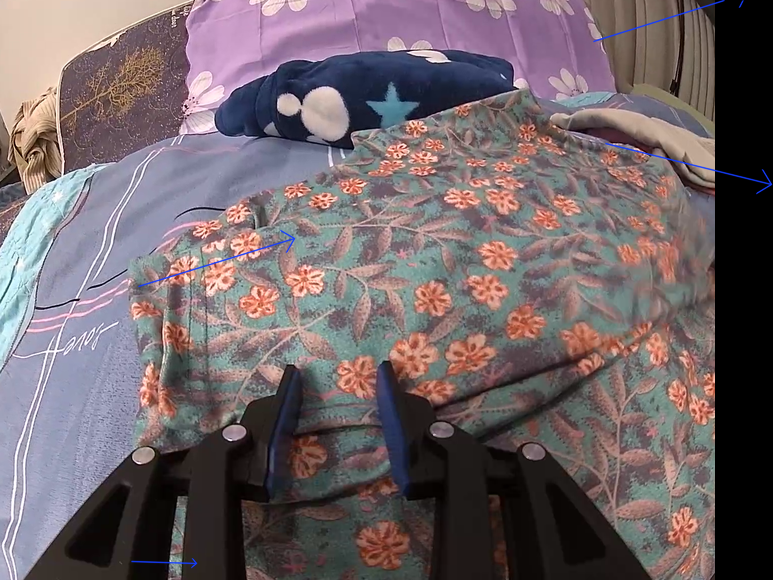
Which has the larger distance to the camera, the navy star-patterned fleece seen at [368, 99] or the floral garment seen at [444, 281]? navy star-patterned fleece
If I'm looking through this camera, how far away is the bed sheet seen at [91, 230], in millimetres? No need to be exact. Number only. 299
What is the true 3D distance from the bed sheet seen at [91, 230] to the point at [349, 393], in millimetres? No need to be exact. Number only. 421
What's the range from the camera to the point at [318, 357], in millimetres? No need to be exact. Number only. 123
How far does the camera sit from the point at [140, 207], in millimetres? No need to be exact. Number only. 328
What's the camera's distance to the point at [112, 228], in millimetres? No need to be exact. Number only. 306
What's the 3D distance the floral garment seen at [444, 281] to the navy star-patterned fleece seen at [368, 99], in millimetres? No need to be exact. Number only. 252
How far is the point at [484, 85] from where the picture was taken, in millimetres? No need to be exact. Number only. 247
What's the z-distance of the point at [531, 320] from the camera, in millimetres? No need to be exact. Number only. 122
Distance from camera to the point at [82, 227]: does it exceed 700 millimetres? No
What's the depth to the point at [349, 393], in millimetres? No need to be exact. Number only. 112
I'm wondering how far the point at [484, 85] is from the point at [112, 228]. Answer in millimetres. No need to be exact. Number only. 472
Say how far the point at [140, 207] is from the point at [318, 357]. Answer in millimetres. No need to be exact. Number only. 368
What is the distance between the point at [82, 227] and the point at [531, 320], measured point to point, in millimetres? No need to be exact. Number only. 504
